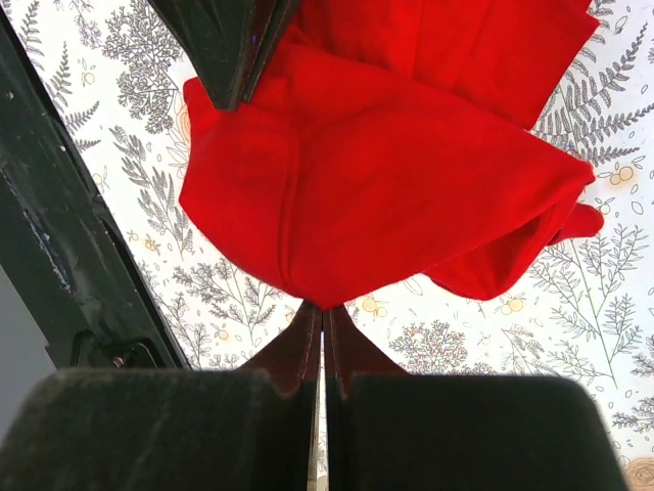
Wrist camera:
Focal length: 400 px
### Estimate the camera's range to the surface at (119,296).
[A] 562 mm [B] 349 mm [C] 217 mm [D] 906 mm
B

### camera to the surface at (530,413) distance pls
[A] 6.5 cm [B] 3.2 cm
B

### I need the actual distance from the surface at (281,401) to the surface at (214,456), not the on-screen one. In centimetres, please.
1.3 cm

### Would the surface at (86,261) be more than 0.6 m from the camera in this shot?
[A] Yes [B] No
B

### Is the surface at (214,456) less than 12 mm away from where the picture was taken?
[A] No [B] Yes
A

